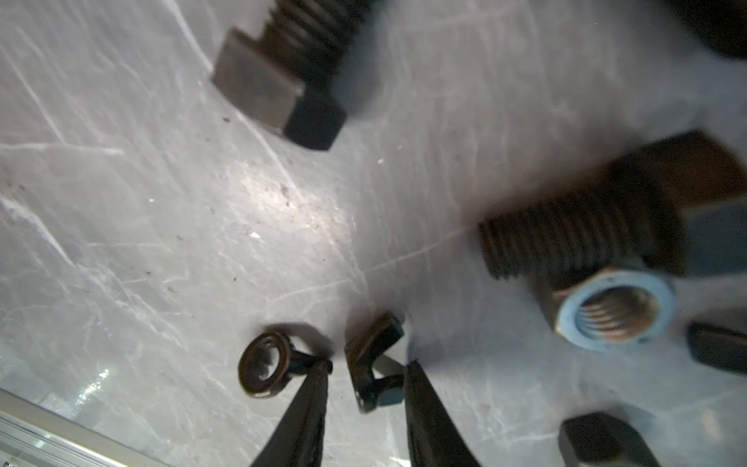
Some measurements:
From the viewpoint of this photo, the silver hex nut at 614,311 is 6.6 cm away.
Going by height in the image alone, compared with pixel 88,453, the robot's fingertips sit higher.
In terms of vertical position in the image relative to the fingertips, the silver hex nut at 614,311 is further up.
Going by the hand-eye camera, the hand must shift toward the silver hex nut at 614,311 up.
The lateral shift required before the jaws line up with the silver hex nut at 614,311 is 6.2 cm right.
